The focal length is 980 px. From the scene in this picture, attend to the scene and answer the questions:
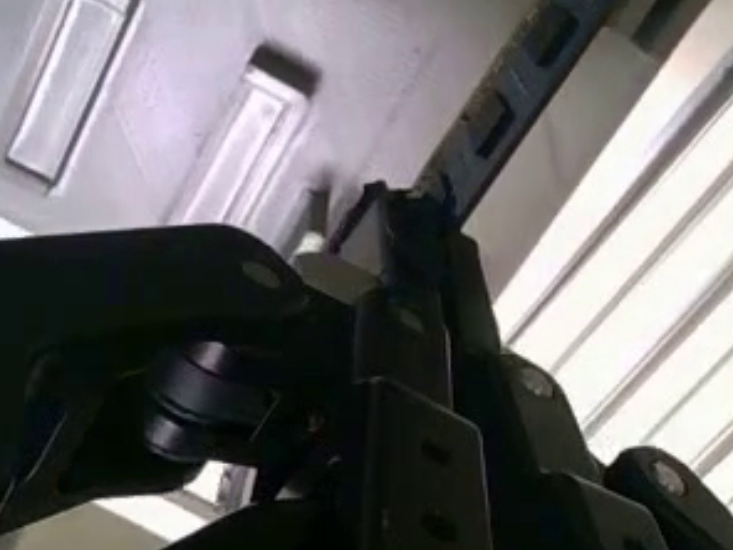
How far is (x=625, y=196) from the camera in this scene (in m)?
0.265

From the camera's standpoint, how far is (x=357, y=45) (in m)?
0.241

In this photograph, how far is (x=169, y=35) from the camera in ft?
0.787

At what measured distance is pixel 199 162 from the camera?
0.824ft

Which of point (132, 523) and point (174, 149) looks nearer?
point (174, 149)

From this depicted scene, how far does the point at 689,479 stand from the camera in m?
0.116

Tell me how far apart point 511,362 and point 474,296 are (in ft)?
0.055

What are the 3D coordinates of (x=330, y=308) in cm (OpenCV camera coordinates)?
(-0.4, 0.4, 12.0)

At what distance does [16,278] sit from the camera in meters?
0.090

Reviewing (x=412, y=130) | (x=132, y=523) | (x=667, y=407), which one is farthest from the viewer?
(x=132, y=523)

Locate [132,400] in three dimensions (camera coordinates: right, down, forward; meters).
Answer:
(-0.025, 0.013, 0.103)

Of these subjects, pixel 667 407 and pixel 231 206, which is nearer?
pixel 231 206

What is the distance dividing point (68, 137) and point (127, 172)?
0.017 metres

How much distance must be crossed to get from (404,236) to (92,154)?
13.2 cm

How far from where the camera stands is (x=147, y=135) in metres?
0.250

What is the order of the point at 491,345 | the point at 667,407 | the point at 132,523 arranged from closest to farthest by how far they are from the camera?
the point at 491,345
the point at 667,407
the point at 132,523

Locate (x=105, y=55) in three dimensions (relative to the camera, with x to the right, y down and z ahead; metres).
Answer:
(-0.063, -0.053, 0.238)

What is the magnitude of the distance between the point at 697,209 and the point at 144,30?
0.498ft

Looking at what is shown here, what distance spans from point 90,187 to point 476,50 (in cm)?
10.5

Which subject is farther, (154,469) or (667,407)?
(667,407)

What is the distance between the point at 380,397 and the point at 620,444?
0.222 metres

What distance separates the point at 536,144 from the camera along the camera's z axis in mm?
251

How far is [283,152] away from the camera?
24.9 centimetres
